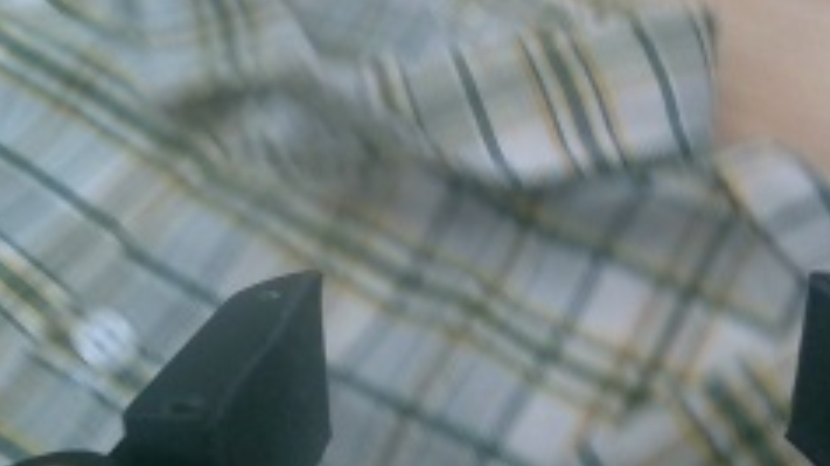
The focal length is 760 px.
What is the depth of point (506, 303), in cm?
14.7
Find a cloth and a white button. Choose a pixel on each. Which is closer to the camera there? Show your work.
Cloth: at (120, 106), depth ≈ 17.9 cm
White button: at (106, 345), depth ≈ 14.7 cm
Comparison: 14.7 < 17.9
Closer to the camera: white button
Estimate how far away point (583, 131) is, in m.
0.145
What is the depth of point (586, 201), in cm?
14.6
